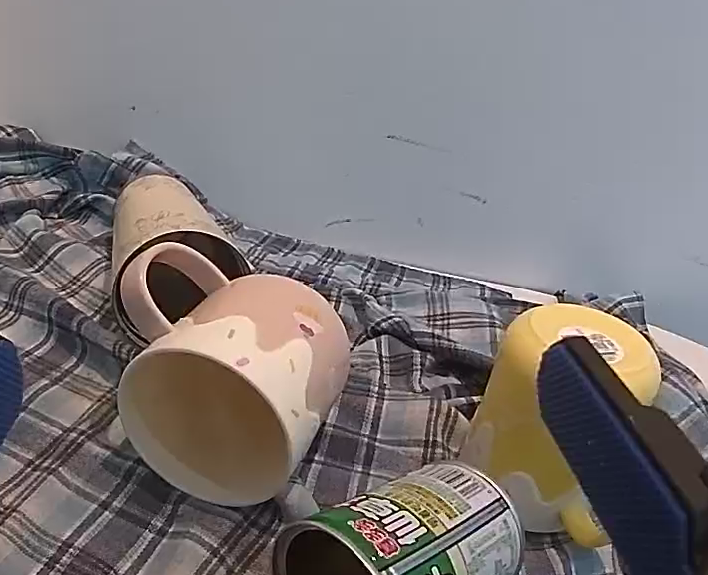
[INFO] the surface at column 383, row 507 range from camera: 202 mm.
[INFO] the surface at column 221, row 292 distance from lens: 285 mm.
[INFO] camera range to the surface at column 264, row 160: 549 mm.
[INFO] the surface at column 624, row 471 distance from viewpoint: 86 mm.
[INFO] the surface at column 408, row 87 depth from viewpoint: 505 mm.
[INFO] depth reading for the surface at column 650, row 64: 469 mm.
